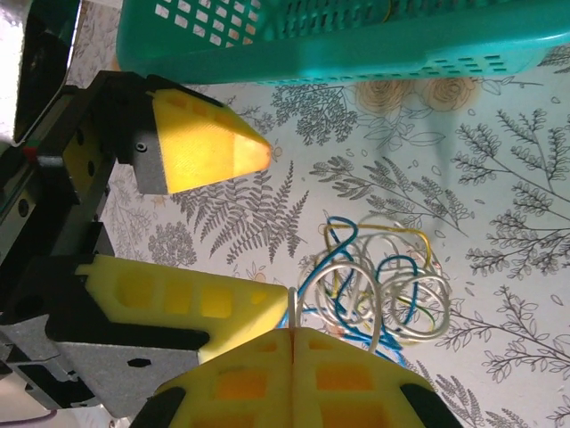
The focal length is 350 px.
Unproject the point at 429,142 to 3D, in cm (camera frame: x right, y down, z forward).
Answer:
(8.5, -4.2, 20.6)

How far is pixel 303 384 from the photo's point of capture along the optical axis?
6.3cm

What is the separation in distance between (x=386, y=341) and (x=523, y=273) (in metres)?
0.082

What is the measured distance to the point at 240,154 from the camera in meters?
0.183

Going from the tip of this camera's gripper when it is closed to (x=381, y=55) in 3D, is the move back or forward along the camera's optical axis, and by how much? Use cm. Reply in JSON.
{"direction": "forward", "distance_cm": 2.2}

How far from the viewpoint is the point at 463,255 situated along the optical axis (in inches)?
7.46

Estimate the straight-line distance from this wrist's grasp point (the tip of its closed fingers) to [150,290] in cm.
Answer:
4.3

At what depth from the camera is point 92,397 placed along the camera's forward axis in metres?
0.119

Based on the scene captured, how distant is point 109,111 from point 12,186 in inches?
2.38

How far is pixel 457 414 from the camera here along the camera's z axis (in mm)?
183

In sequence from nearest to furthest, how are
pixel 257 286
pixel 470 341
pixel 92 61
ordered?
pixel 257 286
pixel 470 341
pixel 92 61

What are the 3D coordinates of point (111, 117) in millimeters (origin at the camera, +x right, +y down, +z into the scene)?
(-82, -45, 161)

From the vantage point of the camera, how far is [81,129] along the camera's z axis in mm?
132

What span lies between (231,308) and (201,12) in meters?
0.226

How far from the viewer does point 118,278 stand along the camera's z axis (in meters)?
0.097

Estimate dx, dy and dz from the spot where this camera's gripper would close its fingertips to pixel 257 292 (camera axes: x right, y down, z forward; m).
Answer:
(-0.011, -0.010, 0.019)

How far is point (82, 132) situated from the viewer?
0.437ft

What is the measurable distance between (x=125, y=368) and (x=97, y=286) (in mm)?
23

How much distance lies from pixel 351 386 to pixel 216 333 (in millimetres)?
41

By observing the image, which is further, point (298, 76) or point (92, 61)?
point (92, 61)

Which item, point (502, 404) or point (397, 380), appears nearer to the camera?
point (397, 380)

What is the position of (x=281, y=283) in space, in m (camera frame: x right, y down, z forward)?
(-0.004, 0.052, 0.257)

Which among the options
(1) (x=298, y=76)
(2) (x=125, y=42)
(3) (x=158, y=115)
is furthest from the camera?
(2) (x=125, y=42)

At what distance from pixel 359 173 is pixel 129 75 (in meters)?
0.145

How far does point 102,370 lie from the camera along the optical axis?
0.092 metres

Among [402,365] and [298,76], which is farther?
[402,365]

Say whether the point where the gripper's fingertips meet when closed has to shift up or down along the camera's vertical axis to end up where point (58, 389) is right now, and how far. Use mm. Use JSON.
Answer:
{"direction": "down", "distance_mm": 21}
